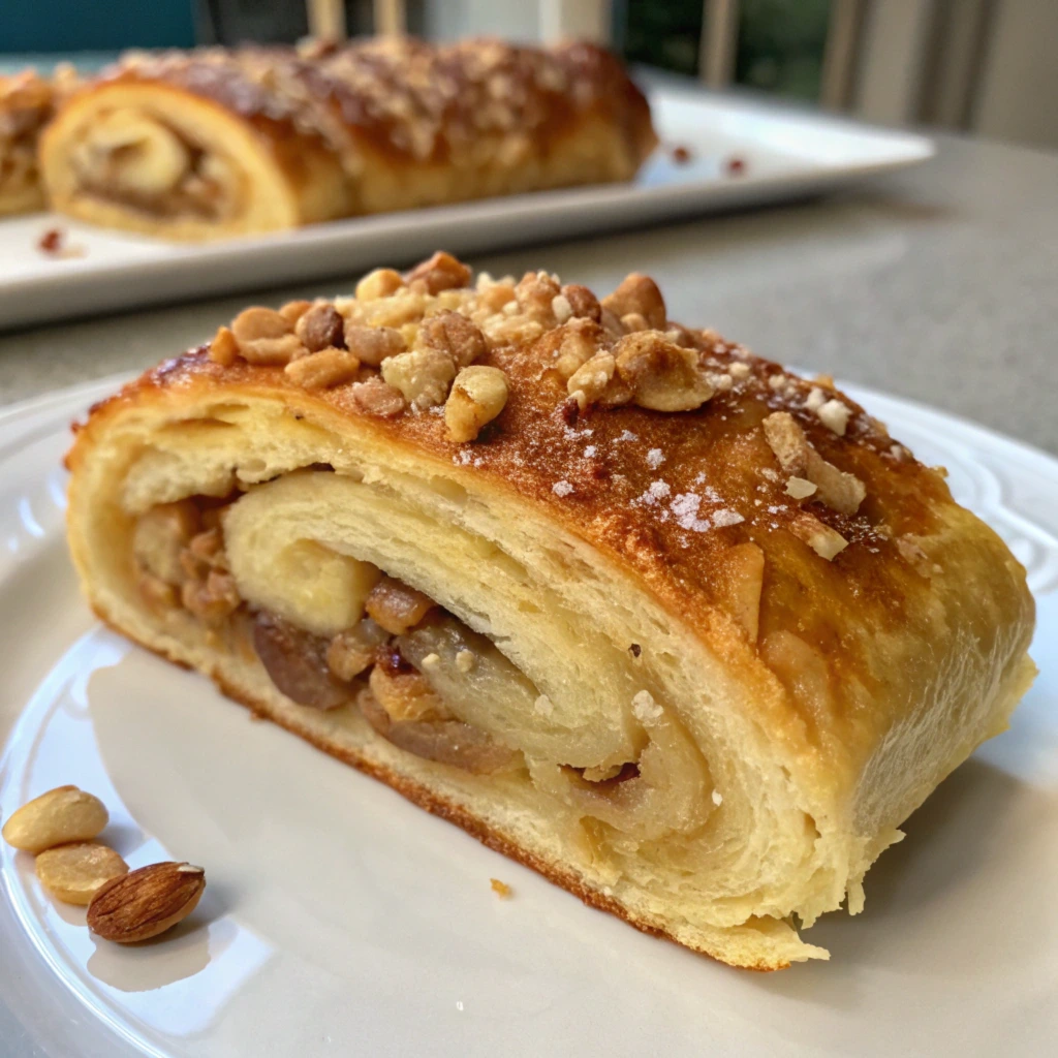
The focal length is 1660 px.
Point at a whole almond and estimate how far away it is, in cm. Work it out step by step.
Pixel: (145, 901)
Edges: (88, 927), (205, 876)
Size in the image = √((205 - 88)² + (927 - 876)²) = 128 px
True size ≈ 2.0 cm
Depth = focal length × true size / size in the image = 1660 × 2.0 / 128 = 25.9 cm
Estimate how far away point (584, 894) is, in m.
0.281
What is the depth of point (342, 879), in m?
0.280
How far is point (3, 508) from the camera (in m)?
0.353
